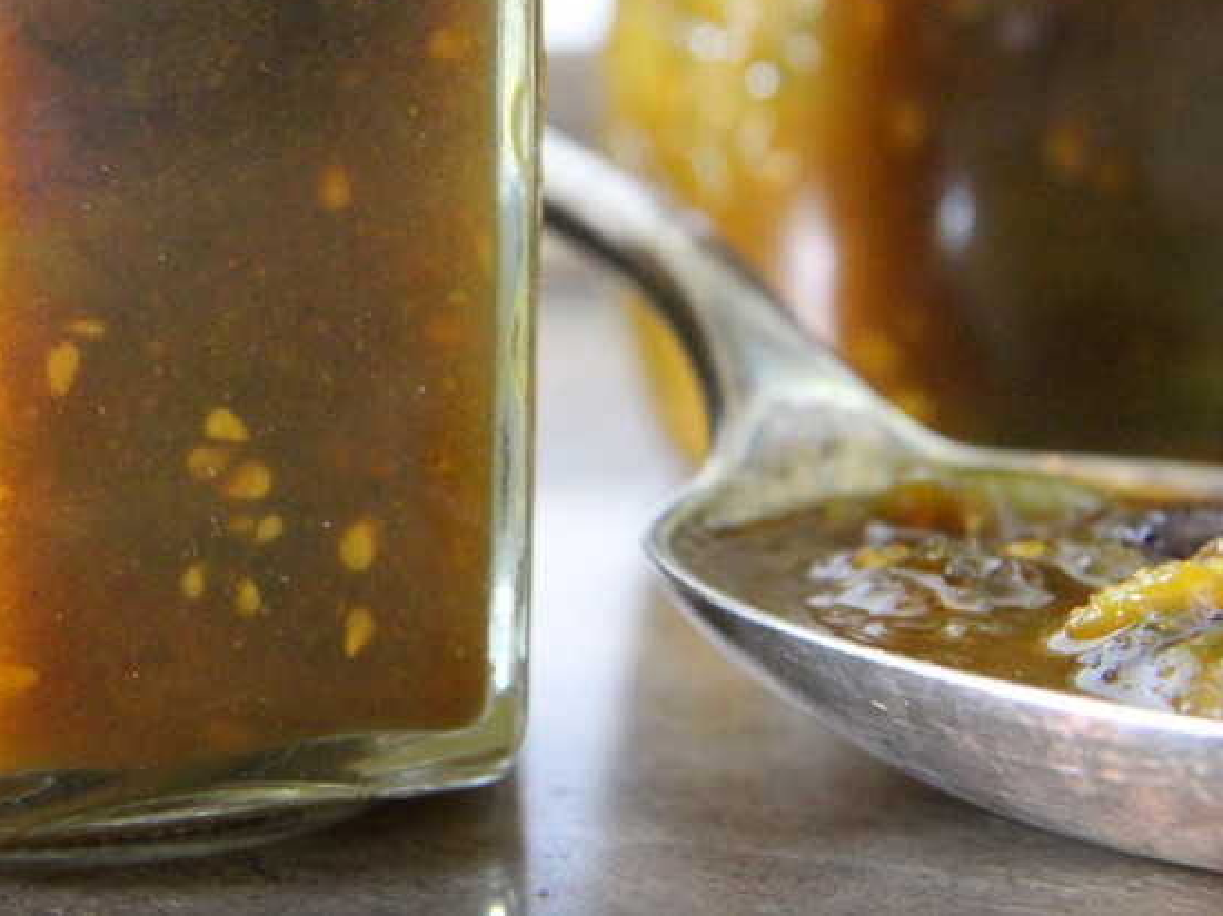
Looking through the camera, the spoon handle is about 28 centimeters away.
